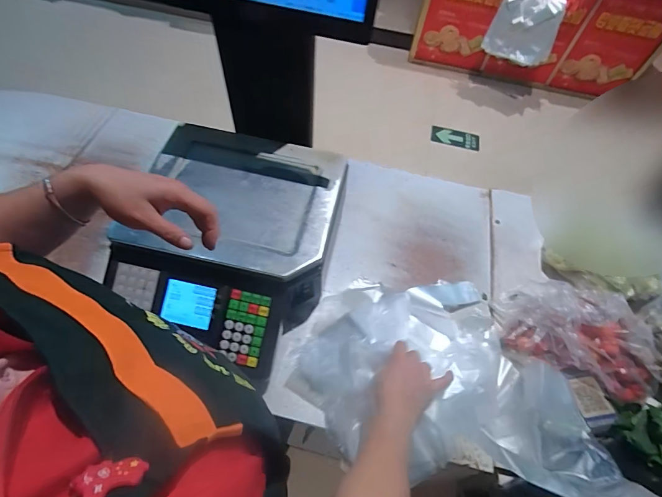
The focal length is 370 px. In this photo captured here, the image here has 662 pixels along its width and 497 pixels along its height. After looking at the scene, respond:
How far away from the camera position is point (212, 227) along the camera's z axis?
1.318 feet

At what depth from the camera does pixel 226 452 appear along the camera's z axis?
0.266 meters

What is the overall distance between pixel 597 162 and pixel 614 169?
0.081 meters

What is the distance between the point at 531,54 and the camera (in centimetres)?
193.7

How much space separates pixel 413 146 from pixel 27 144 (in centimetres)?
171.0

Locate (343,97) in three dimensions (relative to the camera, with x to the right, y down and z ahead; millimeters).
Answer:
(73, -861, 2089)

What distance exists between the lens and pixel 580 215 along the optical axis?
172.1cm

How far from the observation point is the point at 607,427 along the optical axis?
0.584m

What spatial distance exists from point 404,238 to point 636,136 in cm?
140.1

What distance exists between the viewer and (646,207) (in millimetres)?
1511

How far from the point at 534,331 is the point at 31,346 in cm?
71.4

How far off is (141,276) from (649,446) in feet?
2.708

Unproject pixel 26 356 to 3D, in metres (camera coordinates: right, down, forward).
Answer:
(-0.177, 0.063, 0.213)

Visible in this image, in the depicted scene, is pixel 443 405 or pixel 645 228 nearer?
pixel 443 405

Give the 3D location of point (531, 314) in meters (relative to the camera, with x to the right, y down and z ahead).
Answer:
(0.376, 0.124, 0.685)

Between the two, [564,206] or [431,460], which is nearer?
[431,460]

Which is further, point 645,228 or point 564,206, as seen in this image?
point 564,206

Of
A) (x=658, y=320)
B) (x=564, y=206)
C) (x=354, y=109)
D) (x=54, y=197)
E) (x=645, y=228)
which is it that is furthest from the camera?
(x=354, y=109)

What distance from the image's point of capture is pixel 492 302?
73.5cm

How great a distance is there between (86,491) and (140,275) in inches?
19.17

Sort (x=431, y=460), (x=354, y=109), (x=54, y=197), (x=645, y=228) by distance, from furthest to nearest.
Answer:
1. (x=354, y=109)
2. (x=645, y=228)
3. (x=431, y=460)
4. (x=54, y=197)

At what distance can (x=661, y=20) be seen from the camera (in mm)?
1731

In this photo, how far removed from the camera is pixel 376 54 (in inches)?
90.84
